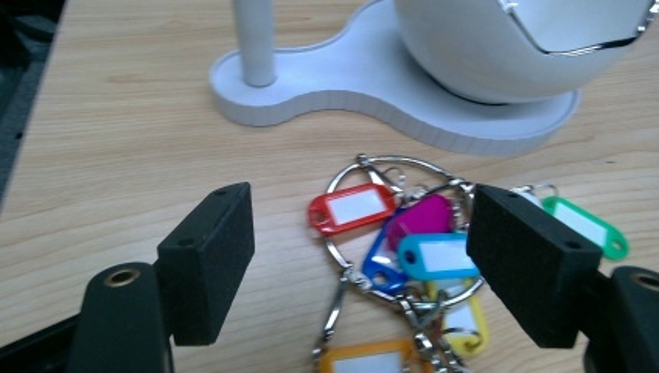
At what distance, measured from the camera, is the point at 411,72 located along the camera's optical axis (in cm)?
22.2

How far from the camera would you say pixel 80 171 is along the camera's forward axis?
173 mm

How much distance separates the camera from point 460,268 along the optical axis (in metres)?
0.153

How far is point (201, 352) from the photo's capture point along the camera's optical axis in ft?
0.441

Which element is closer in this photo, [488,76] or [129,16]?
[488,76]

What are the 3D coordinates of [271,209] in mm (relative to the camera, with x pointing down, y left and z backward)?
(11, 30, -173)

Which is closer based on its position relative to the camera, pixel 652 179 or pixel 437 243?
pixel 437 243

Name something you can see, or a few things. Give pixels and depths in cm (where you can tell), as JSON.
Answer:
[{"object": "red tag", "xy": [352, 209], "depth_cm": 16.8}, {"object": "yellow tag", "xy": [467, 327], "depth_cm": 14.4}, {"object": "orange tag", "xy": [366, 362]}, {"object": "green tag", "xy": [586, 226], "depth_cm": 17.8}, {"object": "magenta tag", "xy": [421, 216], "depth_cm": 16.8}, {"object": "light blue tag", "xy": [431, 257], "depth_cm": 15.3}]

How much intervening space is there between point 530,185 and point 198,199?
187 millimetres

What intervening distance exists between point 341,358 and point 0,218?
0.549ft

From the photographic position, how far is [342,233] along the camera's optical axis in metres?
0.169

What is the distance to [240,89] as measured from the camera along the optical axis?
198 millimetres

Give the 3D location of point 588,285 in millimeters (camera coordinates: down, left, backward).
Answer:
(19, -49, -64)

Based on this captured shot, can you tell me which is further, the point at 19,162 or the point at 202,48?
the point at 202,48

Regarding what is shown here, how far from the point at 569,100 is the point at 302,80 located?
0.584ft

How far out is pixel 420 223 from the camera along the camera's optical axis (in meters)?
0.166

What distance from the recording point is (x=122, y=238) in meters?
0.156

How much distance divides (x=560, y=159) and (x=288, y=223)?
175 millimetres
